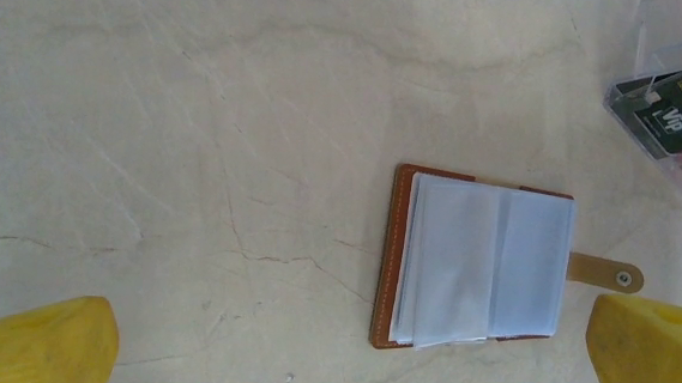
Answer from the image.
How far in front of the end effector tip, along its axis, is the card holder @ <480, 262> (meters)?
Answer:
approximately 0.16 m
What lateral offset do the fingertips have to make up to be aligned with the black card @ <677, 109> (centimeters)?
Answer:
25 cm right
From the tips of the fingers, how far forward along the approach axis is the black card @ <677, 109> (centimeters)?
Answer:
approximately 26 cm
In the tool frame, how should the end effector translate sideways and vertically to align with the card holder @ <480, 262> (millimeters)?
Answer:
82 mm right, 120 mm down
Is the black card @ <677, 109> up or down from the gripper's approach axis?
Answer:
down
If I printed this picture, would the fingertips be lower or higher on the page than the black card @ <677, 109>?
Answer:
lower
